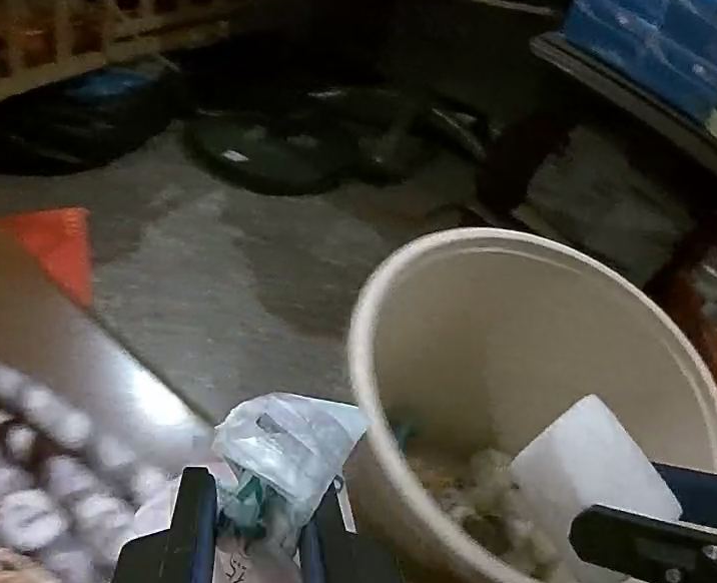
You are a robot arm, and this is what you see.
Let me know whether point (519, 71) is farther from the camera than 2000 millimeters. (Y/N) -> N
Looking at this photo, what's the depth of point (111, 88) (millimetres)? -> Approx. 1025 millimeters
Compute the depth of point (637, 189) in camera coordinates. (Unit: millimetres) -> Approx. 964 millimeters
Of point (692, 76) and point (611, 136), which is a longer way from the camera? -> Point (611, 136)
Range to point (491, 377) (millimetres)? -> Approx. 512 millimeters
Looking at this photo, what's the depth of point (234, 105) (millimetres)? -> Approx. 1279 millimeters
